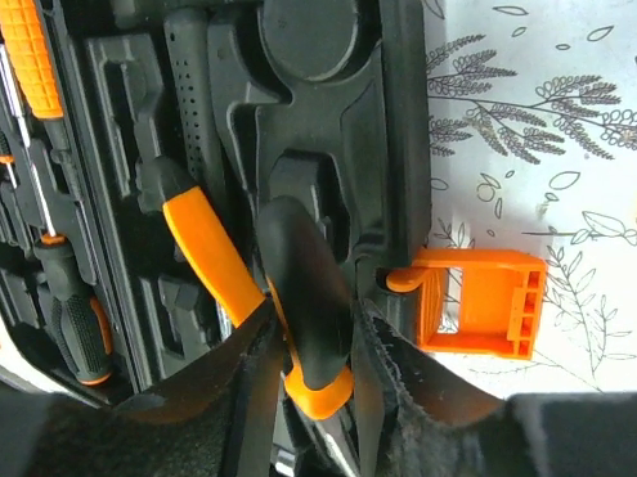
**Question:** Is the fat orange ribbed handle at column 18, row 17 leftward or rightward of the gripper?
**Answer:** Left

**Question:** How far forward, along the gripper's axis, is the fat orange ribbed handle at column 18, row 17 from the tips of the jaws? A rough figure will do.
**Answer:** ~119 mm

